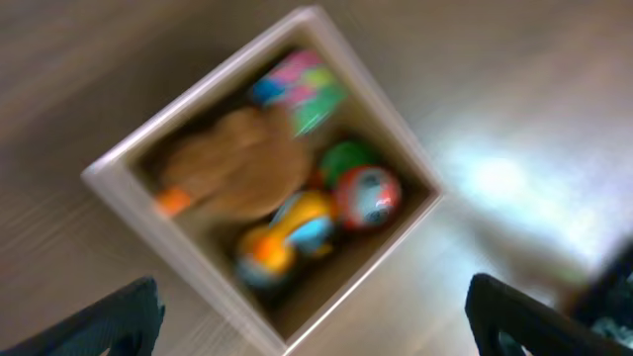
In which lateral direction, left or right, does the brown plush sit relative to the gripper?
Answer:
Left.
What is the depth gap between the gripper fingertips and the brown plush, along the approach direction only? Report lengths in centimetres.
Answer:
15.5 cm.
